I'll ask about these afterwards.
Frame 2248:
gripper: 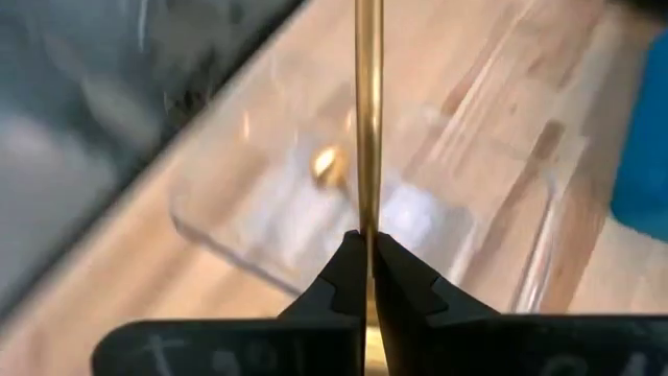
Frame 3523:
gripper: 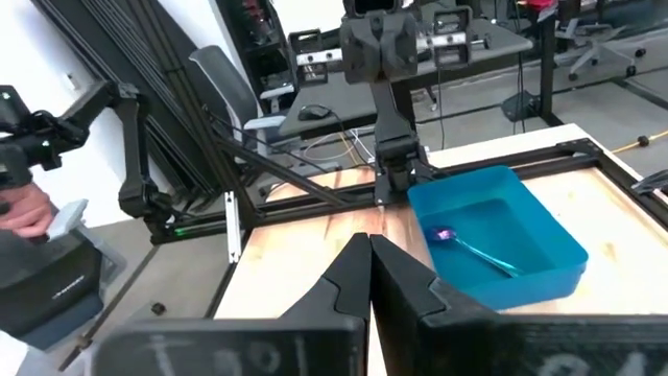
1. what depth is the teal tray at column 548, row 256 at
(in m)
0.500 m.
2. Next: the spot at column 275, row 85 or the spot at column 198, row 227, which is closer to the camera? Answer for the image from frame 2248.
The spot at column 198, row 227 is closest.
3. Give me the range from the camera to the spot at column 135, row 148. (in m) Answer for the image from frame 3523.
The camera is 0.730 m from the spot at column 135, row 148.
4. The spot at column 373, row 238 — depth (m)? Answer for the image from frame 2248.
Looks like 0.100 m.
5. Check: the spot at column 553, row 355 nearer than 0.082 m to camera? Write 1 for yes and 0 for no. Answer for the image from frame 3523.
1
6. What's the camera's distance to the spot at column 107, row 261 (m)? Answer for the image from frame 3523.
1.458 m or so.
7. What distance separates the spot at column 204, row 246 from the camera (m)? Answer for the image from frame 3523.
It's about 2.270 m away.
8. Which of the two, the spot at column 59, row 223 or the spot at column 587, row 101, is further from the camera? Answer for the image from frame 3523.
It's the spot at column 587, row 101.
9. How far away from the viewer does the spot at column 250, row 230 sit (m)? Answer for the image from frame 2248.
It's 0.321 m away.
